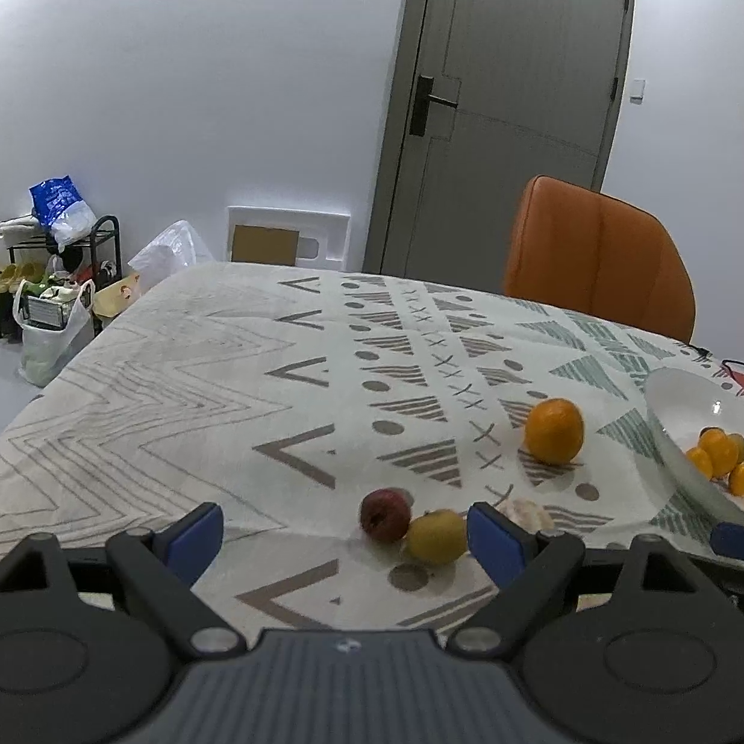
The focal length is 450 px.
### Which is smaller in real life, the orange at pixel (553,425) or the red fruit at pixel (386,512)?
The red fruit.

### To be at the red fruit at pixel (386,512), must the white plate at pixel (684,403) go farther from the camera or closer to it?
Closer.

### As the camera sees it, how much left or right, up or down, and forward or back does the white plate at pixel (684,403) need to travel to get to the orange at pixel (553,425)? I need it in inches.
6.9 inches left, 0.5 inches down, 2.7 inches back.

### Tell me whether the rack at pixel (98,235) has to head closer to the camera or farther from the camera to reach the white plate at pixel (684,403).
Closer.

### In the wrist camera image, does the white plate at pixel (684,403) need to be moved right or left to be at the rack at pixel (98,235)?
Left.

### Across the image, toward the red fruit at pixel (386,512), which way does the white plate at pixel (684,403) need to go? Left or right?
Left.

